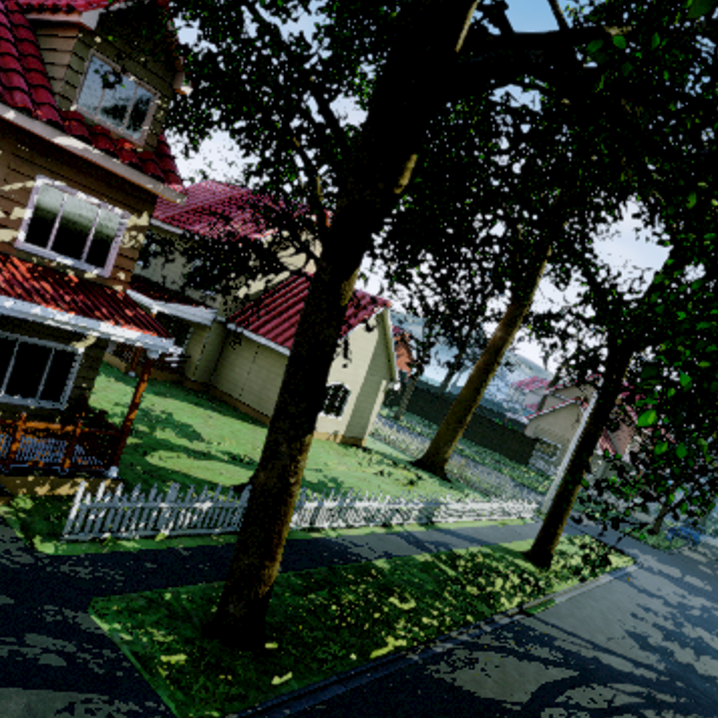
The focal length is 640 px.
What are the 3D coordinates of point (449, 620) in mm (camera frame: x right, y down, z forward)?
(1998, 5850, 13851)

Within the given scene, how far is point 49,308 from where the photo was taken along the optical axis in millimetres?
10770

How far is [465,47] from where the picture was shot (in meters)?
8.65

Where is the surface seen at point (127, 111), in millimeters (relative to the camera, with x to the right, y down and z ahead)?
(-4533, -4754, 12982)

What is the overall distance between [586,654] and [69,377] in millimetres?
13676

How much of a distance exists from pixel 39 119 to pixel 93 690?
9.20 meters

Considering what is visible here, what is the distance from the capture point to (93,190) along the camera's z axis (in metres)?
12.9

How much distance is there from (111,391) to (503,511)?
53.2 feet

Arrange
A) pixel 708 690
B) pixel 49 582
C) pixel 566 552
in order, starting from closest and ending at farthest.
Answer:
pixel 49 582 → pixel 708 690 → pixel 566 552

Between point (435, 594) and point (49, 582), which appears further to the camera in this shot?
point (435, 594)

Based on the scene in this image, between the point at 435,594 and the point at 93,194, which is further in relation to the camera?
the point at 435,594

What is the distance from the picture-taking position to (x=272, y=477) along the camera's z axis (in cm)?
929

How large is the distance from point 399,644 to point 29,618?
6.61 metres

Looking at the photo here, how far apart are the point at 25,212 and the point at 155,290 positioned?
52.8 feet

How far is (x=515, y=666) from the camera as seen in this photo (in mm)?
12923

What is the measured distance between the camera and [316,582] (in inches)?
511

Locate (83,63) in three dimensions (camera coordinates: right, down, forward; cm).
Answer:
(-498, -526, 1206)

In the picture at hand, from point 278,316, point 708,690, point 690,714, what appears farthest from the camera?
point 278,316

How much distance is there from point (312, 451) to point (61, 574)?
51.6 ft

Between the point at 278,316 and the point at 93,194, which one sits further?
the point at 278,316

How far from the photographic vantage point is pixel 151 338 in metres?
12.5

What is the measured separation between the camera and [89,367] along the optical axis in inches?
549

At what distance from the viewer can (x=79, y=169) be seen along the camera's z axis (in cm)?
1256
